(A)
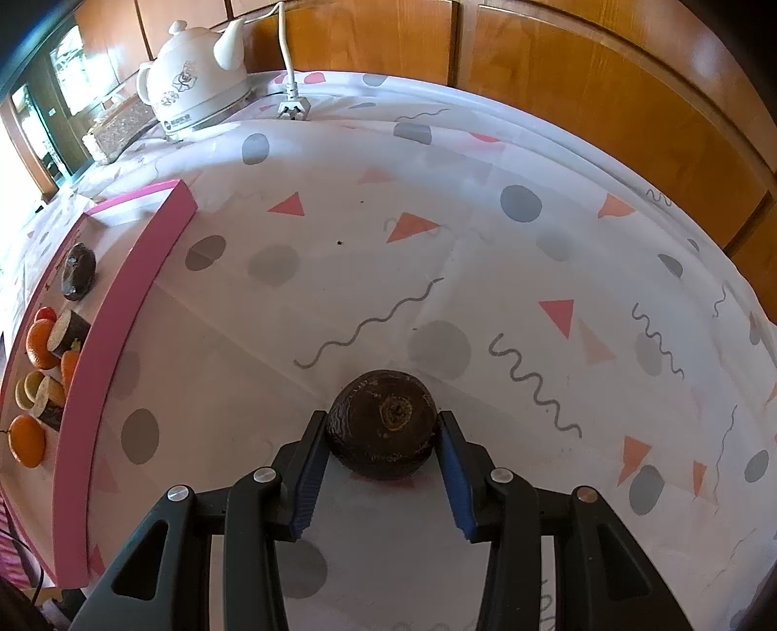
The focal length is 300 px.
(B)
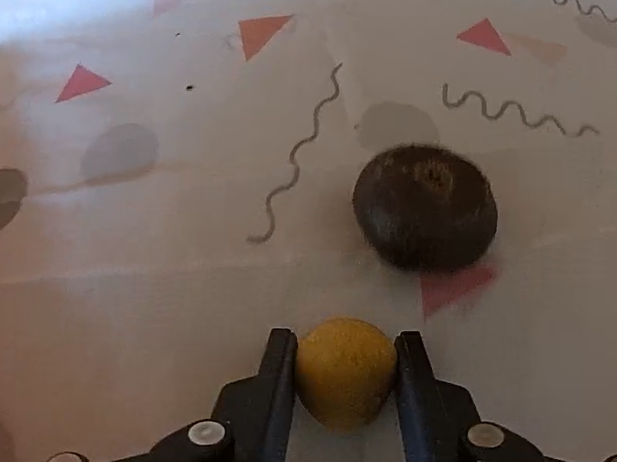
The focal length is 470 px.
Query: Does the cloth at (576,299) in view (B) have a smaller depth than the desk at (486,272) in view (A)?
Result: Yes
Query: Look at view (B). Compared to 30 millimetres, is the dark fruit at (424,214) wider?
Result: Yes
